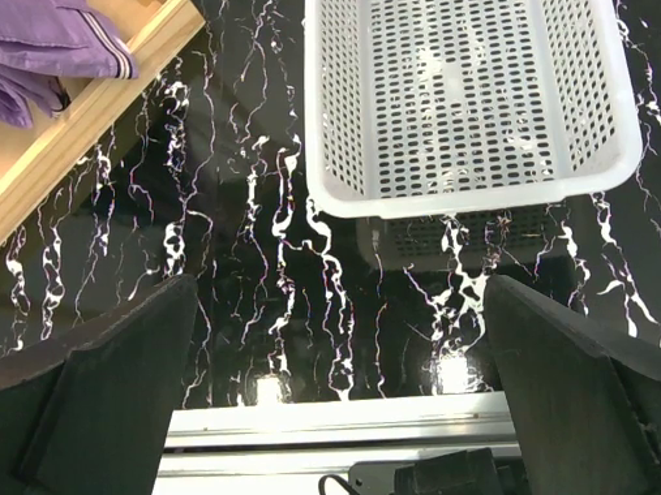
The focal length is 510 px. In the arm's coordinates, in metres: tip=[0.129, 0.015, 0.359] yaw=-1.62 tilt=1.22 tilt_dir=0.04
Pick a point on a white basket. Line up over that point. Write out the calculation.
White basket: at (467, 84)
Going straight down, the gripper lands at: (436, 363)
Error right in the picture: about 0.051 m
Error up in the picture: about 0.286 m
Picture right, in the arm's axes = (cos(yaw), sin(yaw)) = (cos(-1.62), sin(-1.62)) = (-0.049, -0.999)
Picture up, in the arm's axes = (-sin(yaw), cos(yaw)) = (0.999, -0.049)
Move = error right * picture right + error up * picture up = 0.051 * (-0.049, -0.999) + 0.286 * (0.999, -0.049) = (0.283, -0.065) m
Target = tip + move = (0.129, 0.015) + (0.283, -0.065) = (0.412, -0.050) m
Distance to move = sqrt(0.283^2 + (-0.065)^2) = 0.290 m
Lined up before the move (within 0.02 m)? 0.290 >= 0.02, so no
